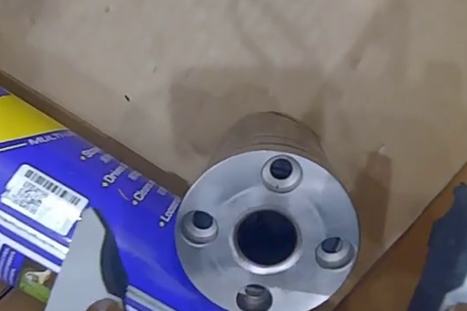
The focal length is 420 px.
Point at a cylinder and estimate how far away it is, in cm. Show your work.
Pixel: (268, 228)
Opposite edges: (201, 175), (349, 272)
Apparent size = √((349 - 201)² + (272 - 175)²) = 177 px
True size ≈ 5.3 cm
Distance from the camera = focal length × true size / apparent size = 420 × 5.3 / 177 = 12.6 cm
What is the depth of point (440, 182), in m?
0.198
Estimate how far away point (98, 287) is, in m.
0.095
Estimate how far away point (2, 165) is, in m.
0.143
